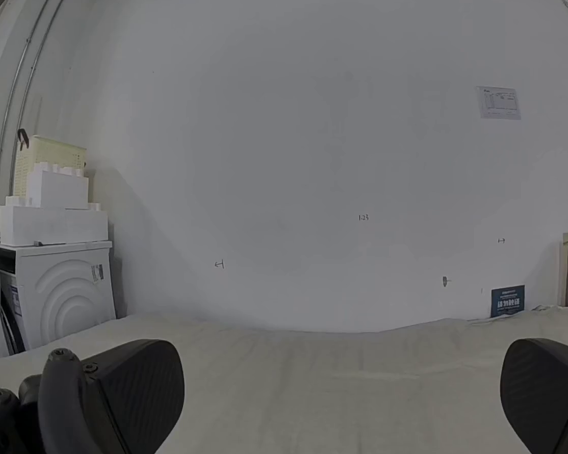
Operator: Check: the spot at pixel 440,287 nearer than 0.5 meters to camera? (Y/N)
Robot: N
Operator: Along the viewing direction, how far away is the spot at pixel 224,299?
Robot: approx. 1.303 meters
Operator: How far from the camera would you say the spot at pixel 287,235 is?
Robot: approx. 1.223 meters
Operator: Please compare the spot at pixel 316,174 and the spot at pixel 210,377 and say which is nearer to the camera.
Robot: the spot at pixel 210,377
